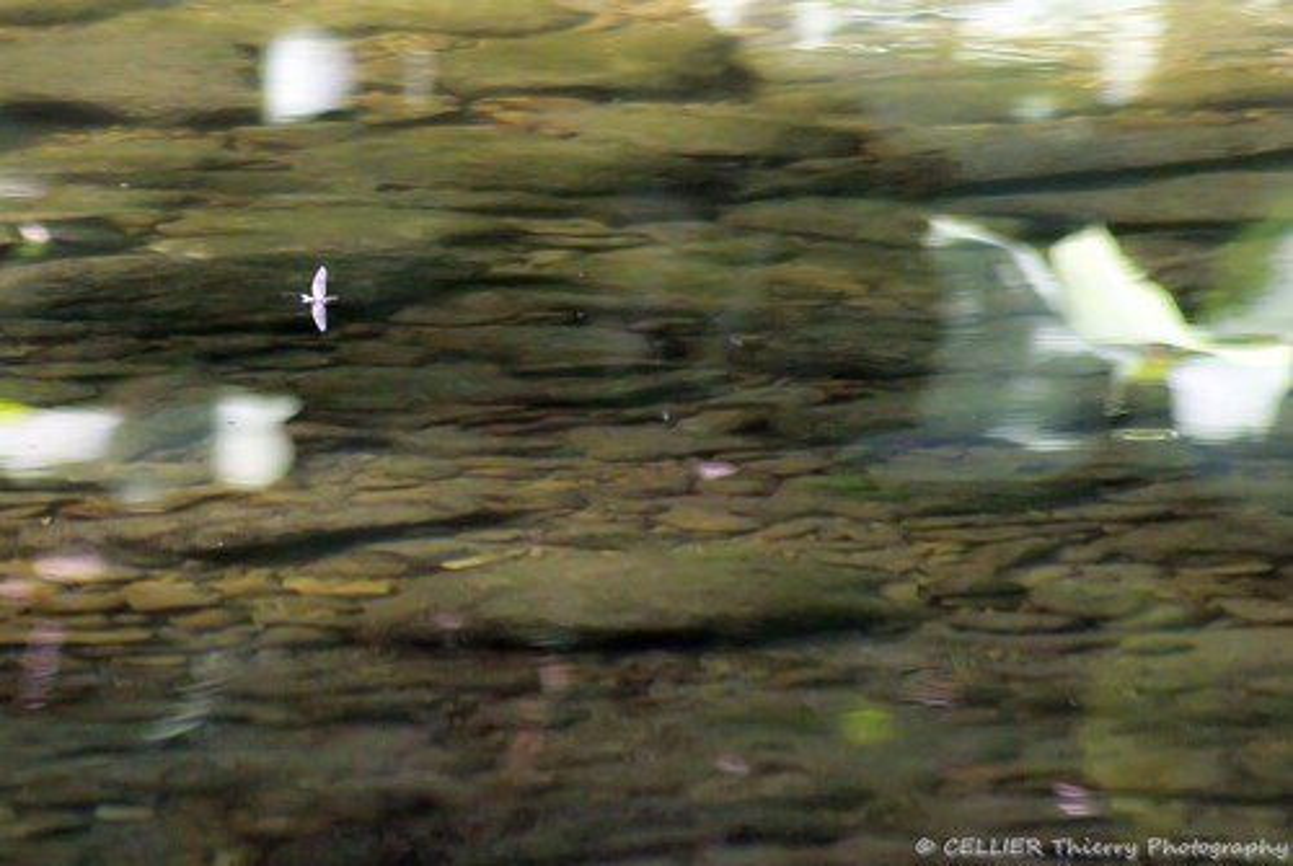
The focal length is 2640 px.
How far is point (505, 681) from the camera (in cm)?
137.5
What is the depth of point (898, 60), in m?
1.69
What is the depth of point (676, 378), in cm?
149.9
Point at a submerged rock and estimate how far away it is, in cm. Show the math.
Position in the image: (632, 598)
Edges: (368, 608), (896, 608)
Apparent size = 896 − 368 = 528 px
Physical size ≈ 28.0 cm
Depth = focal length × physical size ÷ apparent size = 2640 × 28.0 ÷ 528 = 140.0 cm
